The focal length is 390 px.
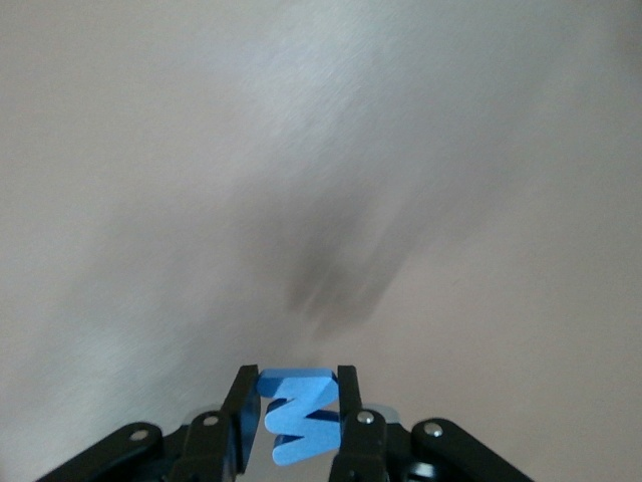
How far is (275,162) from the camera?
19.4 cm

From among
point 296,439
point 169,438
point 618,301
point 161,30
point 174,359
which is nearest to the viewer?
point 169,438

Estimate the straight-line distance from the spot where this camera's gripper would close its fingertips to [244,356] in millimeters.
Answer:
55

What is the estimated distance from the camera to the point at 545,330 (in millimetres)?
227

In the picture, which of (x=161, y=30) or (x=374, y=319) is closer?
(x=161, y=30)

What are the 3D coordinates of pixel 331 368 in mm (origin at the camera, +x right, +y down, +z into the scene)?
(5, 70, 215)

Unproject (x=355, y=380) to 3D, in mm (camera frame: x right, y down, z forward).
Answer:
(12, 51, 143)

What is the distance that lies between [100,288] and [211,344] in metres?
0.062

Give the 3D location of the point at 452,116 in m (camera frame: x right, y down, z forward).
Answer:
(0.067, -0.065, 0.200)

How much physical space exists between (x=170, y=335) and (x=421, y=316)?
13.6cm

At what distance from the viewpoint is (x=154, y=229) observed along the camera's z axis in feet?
0.634

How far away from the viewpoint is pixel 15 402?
20.0cm

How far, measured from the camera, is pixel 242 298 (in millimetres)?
204

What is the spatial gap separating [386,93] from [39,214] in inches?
7.10

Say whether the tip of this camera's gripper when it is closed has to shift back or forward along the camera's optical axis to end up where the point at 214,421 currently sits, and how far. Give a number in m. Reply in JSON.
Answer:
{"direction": "back", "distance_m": 0.049}

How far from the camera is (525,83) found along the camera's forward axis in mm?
202

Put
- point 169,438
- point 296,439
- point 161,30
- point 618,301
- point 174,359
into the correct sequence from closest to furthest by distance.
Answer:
1. point 169,438
2. point 296,439
3. point 161,30
4. point 174,359
5. point 618,301

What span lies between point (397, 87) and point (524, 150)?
0.253ft

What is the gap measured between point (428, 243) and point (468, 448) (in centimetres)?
12.4

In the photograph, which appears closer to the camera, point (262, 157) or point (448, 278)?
point (262, 157)

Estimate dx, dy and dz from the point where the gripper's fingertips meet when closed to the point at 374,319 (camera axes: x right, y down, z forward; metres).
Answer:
(0.039, -0.017, 0.050)

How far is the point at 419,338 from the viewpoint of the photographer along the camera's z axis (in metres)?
0.218

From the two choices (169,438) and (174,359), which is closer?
(169,438)

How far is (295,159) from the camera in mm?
195

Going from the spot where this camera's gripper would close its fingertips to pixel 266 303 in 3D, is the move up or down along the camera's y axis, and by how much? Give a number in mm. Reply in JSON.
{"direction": "up", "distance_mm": 27}

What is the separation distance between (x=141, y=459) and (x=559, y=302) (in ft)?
0.735

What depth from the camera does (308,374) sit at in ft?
0.469
